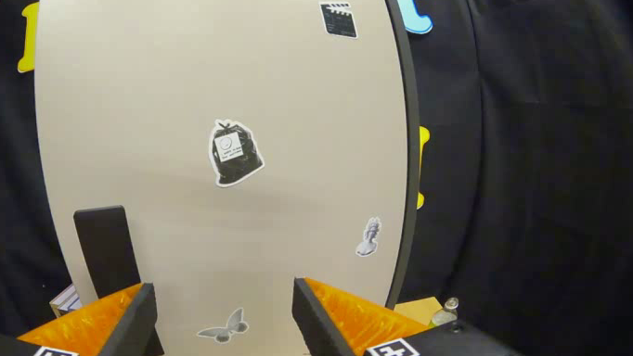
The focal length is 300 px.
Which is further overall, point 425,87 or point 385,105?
point 425,87

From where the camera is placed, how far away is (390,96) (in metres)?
0.326

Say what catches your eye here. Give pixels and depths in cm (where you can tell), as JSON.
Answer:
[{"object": "cabinet door", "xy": [213, 118], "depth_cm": 24.7}, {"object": "dark handle", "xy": [106, 252]}]

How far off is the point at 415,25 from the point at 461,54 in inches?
9.06

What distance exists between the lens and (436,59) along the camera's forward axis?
95.3 cm

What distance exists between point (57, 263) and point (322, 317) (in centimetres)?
97.8

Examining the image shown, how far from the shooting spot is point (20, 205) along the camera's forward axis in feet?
1.933

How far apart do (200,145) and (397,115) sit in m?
0.219

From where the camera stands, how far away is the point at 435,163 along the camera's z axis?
1.029 m

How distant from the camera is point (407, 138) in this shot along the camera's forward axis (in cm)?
34.6

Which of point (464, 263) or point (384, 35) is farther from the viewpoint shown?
point (464, 263)

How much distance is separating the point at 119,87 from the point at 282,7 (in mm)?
183

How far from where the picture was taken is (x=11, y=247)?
58.6 centimetres

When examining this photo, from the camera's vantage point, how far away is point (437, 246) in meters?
1.116

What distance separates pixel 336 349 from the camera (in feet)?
0.307

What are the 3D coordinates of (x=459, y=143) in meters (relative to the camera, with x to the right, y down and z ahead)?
(0.543, -0.130, 1.036)

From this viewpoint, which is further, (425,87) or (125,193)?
(425,87)

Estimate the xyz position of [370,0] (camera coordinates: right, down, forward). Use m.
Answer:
(0.083, -0.233, 0.302)
